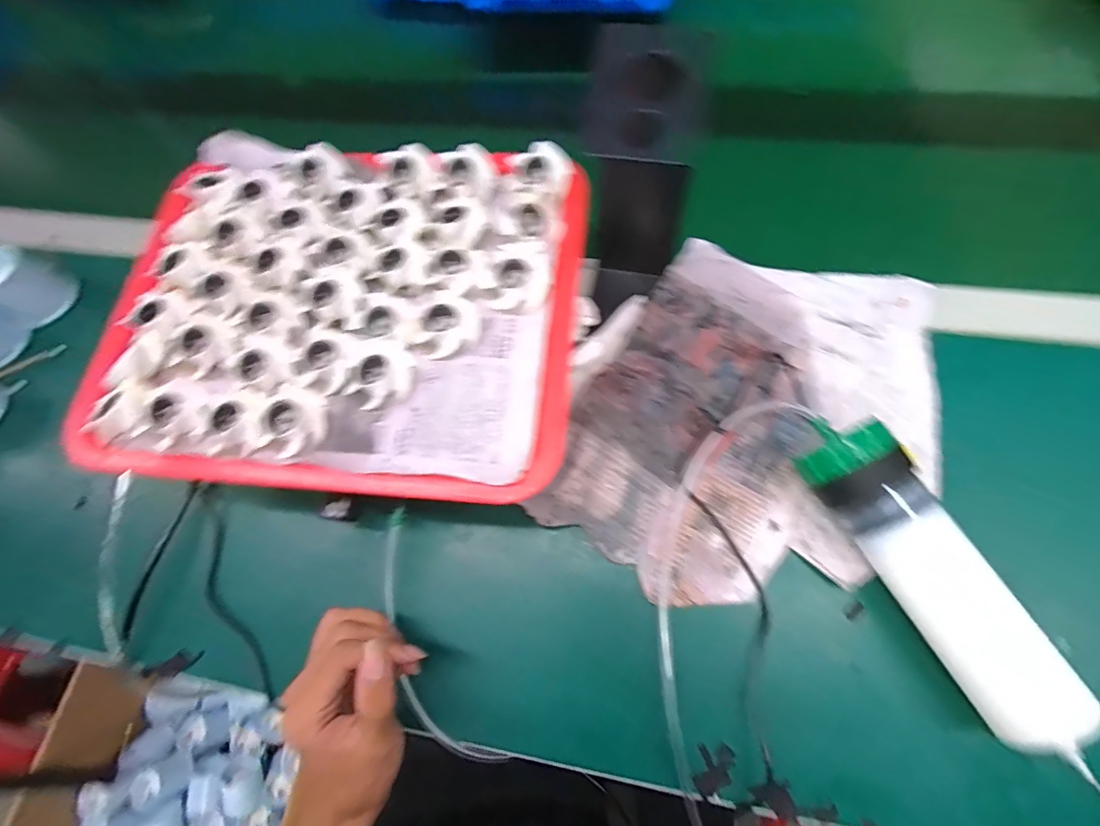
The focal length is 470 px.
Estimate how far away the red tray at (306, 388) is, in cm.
32.4
